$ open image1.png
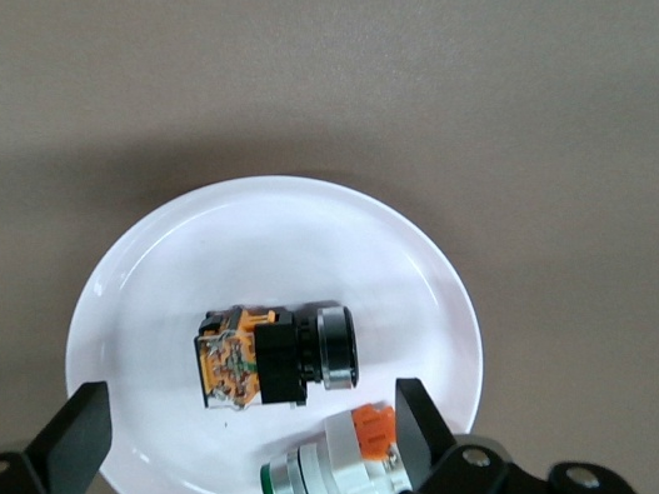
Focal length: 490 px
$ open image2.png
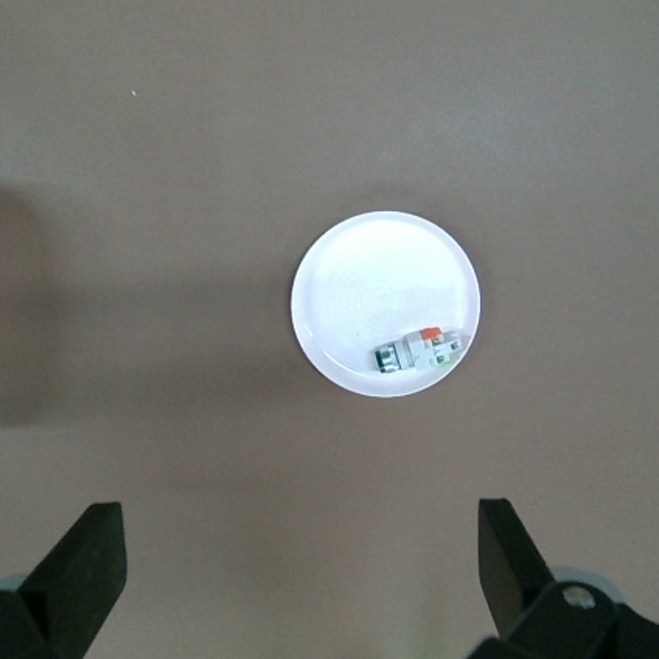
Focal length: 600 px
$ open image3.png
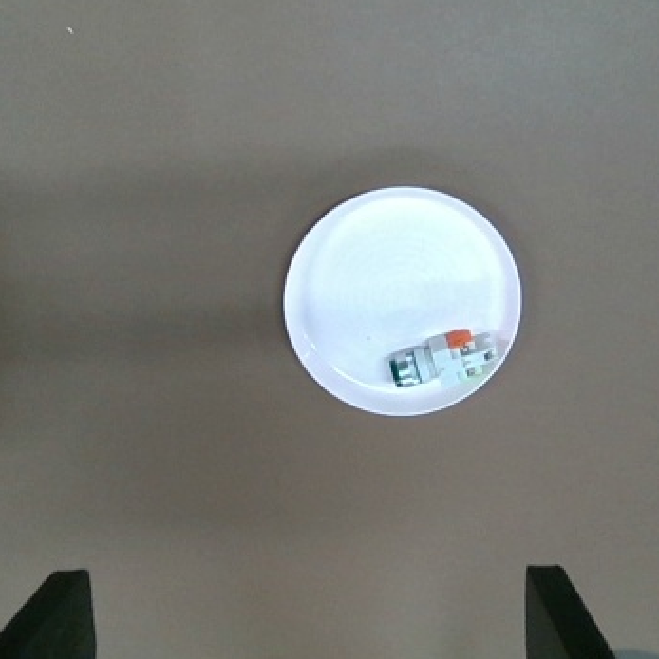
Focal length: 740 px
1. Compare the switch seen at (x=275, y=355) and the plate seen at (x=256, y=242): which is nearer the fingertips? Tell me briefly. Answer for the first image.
The switch is nearer.
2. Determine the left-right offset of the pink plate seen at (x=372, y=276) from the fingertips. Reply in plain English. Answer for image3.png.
Roughly 27mm to the right for the pink plate seen at (x=372, y=276).
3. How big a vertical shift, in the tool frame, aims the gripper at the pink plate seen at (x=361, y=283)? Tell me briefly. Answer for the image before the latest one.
It's 18mm up.
